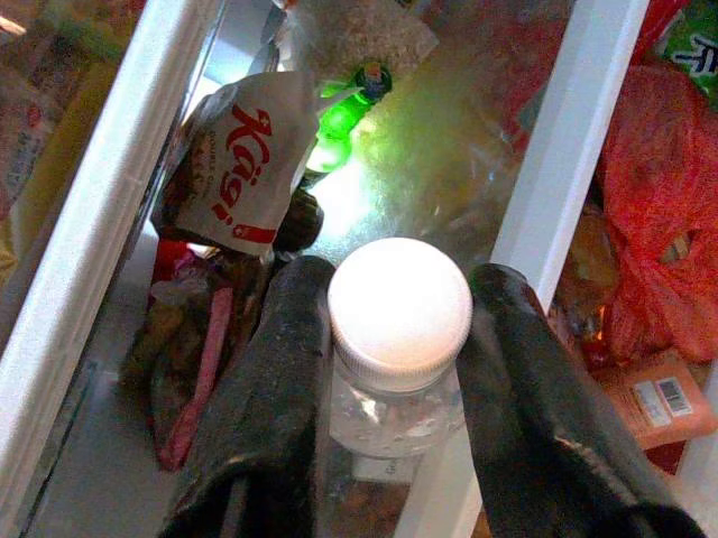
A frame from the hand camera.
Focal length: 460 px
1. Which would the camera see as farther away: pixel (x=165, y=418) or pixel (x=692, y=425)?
pixel (x=165, y=418)
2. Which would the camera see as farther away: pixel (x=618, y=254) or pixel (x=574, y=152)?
pixel (x=618, y=254)
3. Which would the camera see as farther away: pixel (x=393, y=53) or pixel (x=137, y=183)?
pixel (x=393, y=53)
